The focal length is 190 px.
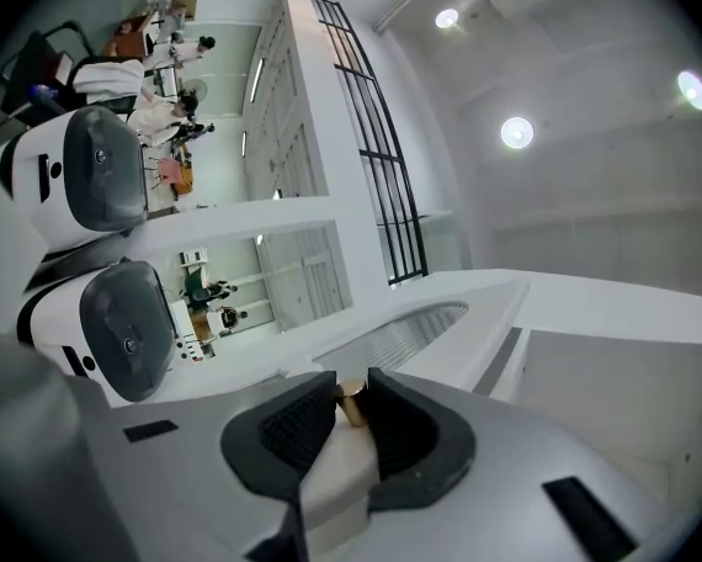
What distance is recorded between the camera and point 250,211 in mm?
1212

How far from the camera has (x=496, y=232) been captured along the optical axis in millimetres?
2965

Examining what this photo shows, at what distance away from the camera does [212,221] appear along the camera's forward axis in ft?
3.517

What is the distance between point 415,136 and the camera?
2892 millimetres

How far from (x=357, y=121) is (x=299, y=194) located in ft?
4.379

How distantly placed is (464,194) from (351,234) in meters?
2.838

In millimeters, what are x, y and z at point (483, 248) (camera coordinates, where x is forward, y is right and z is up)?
(3153, 2571, 629)

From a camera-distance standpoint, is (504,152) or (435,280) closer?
(435,280)

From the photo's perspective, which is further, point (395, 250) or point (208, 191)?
point (208, 191)

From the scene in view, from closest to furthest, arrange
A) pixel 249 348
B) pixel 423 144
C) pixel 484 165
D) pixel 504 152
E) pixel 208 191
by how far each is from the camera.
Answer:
pixel 249 348 < pixel 504 152 < pixel 484 165 < pixel 423 144 < pixel 208 191

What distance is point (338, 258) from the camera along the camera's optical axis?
5.570 feet

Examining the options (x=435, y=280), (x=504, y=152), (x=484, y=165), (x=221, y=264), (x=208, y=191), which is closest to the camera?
(x=435, y=280)

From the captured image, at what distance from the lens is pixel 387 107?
2.166 meters

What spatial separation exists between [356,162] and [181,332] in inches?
150.47

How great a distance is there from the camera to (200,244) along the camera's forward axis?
3.583 ft

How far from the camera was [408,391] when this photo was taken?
79 millimetres

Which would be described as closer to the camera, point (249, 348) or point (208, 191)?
point (249, 348)

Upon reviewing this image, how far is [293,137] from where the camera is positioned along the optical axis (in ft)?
7.795

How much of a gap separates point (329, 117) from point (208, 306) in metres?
5.793

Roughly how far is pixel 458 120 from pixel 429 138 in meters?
0.683

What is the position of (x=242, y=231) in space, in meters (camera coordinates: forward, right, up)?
(1.189, -0.772, 0.352)

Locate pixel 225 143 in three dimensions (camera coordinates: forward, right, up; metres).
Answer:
(4.498, -4.017, 4.397)

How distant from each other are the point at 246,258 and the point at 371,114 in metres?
5.531
